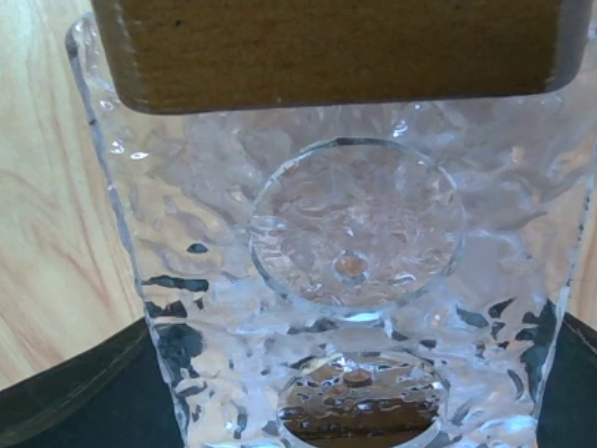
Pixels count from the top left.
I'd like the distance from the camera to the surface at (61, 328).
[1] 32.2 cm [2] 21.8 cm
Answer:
2
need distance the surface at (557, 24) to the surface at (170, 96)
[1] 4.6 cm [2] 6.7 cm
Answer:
1
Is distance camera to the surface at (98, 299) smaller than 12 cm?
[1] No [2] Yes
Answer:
1
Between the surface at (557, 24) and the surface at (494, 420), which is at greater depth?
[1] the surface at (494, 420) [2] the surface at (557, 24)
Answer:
1
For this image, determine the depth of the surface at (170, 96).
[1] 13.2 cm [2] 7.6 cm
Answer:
2
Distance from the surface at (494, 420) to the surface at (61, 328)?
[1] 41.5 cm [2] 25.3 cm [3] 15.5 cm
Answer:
3
